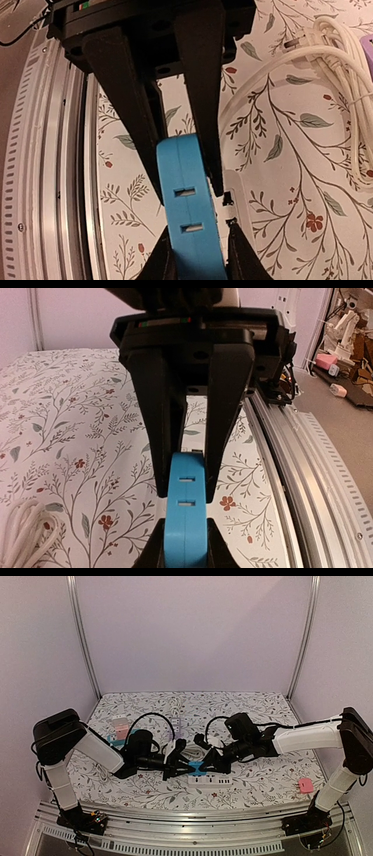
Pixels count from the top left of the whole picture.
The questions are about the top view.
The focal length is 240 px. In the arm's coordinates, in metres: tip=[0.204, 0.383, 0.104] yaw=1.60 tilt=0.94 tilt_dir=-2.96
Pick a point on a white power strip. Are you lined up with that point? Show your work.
White power strip: at (239, 204)
Spot straight below the gripper: (202, 233)
Offset right in the image ≈ 0.011 m
Offset up in the image ≈ 0.021 m
Image right, in the arm's axes = (cos(yaw), sin(yaw)) = (cos(1.60), sin(1.60)) = (-0.029, 1.000)
Image up, in the arm's axes = (-sin(yaw), cos(yaw)) = (-1.000, -0.029)
Move = offset right · image right + offset up · image up = 0.011 · (-0.029, 1.000) + 0.021 · (-1.000, -0.029) = (-0.021, 0.010) m
Target = tip + move = (0.204, 0.383) + (-0.021, 0.010) = (0.183, 0.393) m
Distance to move = √((-0.021)² + 0.010²) = 0.023 m
Lined up (within 0.02 m)? 0.023 ≥ 0.02, so no
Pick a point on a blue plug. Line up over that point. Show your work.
Blue plug: at (188, 217)
Spot straight below the gripper: (202, 233)
Offset right in the image ≈ 0.000 m
Offset up in the image ≈ 0.007 m
Image right, in the arm's axes = (cos(yaw), sin(yaw)) = (cos(1.60), sin(1.60)) = (-0.029, 1.000)
Image up, in the arm's axes = (-sin(yaw), cos(yaw)) = (-1.000, -0.029)
Move = offset right · image right + offset up · image up = 0.000 · (-0.029, 1.000) + 0.007 · (-1.000, -0.029) = (-0.007, 0.000) m
Target = tip + move = (0.204, 0.383) + (-0.007, 0.000) = (0.197, 0.383) m
Distance to move = √((-0.007)² + 0.000²) = 0.007 m
Lined up before the move (within 0.02 m)? 0.007 < 0.02, so yes
